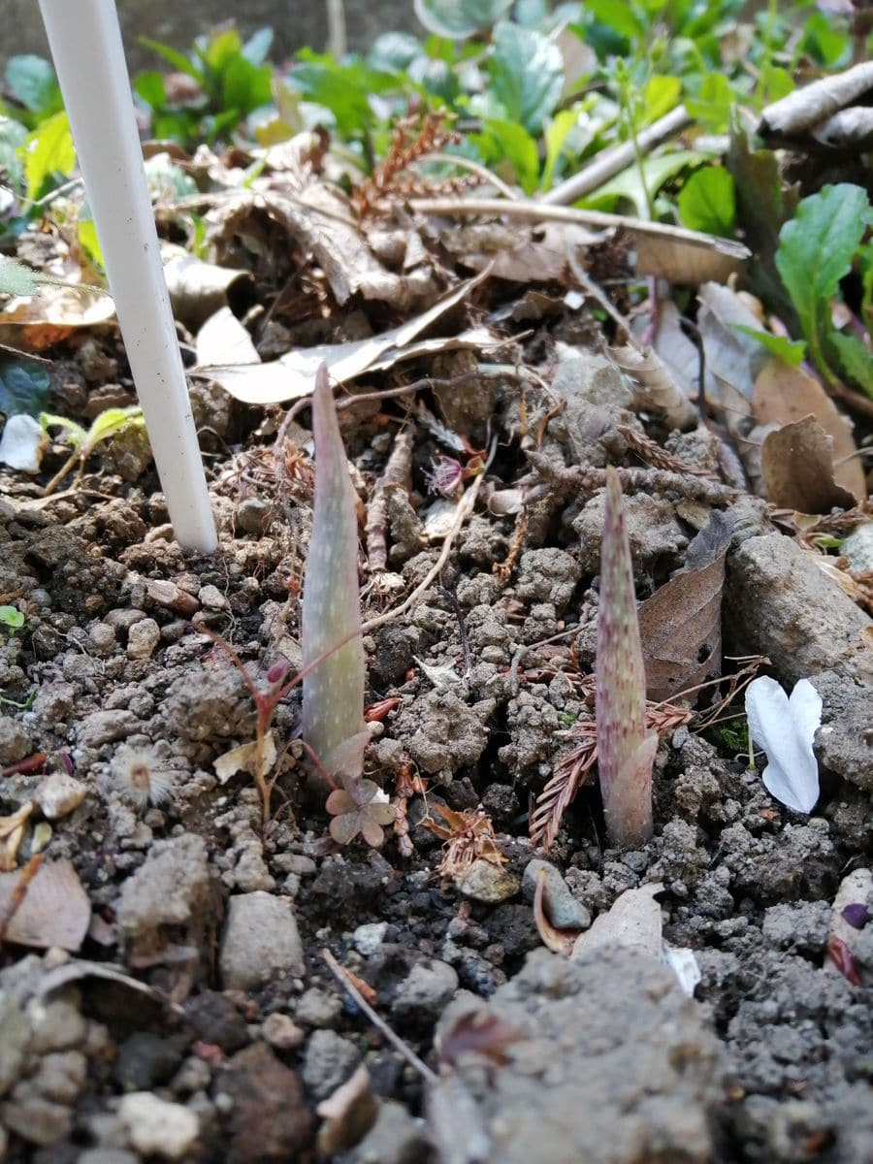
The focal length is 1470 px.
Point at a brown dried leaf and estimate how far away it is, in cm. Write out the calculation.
Pixel: (687, 617)
Edges: (659, 700), (717, 510)
Size in pixels = √((717 - 659)² + (700 - 510)²) = 199 px
Real size ≈ 4.5 cm
Distance = focal length · real size / size in pixels = 1470 · 4.5 / 199 = 33.2 cm
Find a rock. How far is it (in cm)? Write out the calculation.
Pixel: (165, 889)
Edges: (128, 941), (202, 839)
Size in pixels = √((202 - 128)² + (941 - 839)²) = 126 px
Real size ≈ 2.2 cm
Distance = focal length · real size / size in pixels = 1470 · 2.2 / 126 = 25.7 cm
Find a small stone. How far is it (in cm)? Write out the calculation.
Pixel: (258, 941)
Edges: (245, 989), (272, 895)
Size in pixels = √((272 - 245)² + (989 - 895)²) = 98 px
Real size ≈ 1.8 cm
Distance = focal length · real size / size in pixels = 1470 · 1.8 / 98 = 27.0 cm
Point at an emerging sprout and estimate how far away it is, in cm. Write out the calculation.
Pixel: (623, 691)
Edges: (609, 470), (630, 848)
Size in pixels = √((630 - 609)² + (848 - 470)²) = 379 px
Real size ≈ 7.3 cm
Distance = focal length · real size / size in pixels = 1470 · 7.3 / 379 = 28.3 cm
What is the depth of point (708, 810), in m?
0.311
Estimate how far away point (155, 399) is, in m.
0.304
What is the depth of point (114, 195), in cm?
27.6
